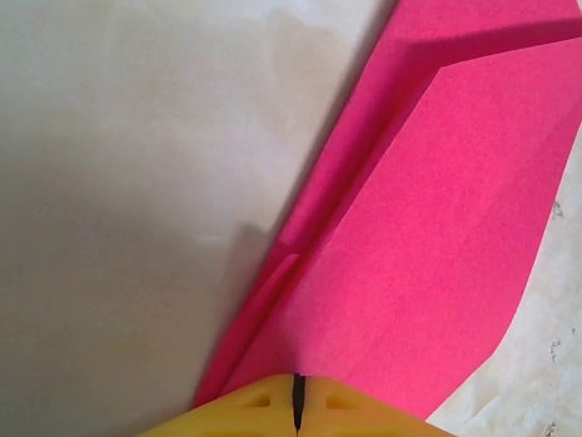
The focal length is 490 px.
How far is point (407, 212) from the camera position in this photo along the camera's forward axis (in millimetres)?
101

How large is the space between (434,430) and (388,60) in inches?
2.54

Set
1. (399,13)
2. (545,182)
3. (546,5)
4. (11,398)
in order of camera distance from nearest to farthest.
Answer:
(11,398)
(399,13)
(546,5)
(545,182)

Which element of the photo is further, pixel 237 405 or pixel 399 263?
pixel 399 263

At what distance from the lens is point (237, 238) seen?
3.22 inches

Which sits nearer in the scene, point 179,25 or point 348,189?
point 179,25

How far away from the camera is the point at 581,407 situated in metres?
0.207

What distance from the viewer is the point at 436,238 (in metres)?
0.110

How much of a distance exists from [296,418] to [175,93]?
51 millimetres

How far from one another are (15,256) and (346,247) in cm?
5.4

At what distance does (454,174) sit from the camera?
109 millimetres

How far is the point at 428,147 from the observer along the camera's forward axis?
0.331ft

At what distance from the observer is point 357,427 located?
0.072 m

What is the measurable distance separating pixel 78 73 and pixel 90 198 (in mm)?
16

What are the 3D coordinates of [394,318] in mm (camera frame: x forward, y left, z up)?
(107, -23, -22)

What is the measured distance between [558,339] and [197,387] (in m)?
0.149

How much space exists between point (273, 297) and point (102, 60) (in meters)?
0.047

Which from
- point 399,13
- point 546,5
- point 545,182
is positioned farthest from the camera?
point 545,182

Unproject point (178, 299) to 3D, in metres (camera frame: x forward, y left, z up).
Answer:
(0.077, 0.018, -0.013)

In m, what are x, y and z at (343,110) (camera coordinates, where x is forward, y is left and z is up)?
(0.090, -0.010, 0.020)

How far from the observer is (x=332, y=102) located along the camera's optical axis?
0.293ft

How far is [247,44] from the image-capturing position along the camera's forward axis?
0.251ft
